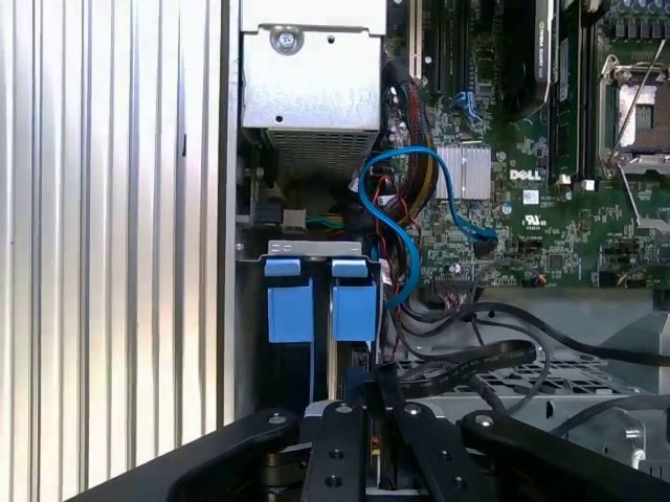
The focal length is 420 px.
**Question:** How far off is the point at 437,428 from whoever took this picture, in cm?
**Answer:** 9.9 cm

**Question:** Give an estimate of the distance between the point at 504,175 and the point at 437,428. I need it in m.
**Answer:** 0.284 m

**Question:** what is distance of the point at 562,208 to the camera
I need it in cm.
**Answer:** 34.0 cm

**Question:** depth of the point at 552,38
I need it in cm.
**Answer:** 26.7 cm

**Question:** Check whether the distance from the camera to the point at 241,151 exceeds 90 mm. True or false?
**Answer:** True

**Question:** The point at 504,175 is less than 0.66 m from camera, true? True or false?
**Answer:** True

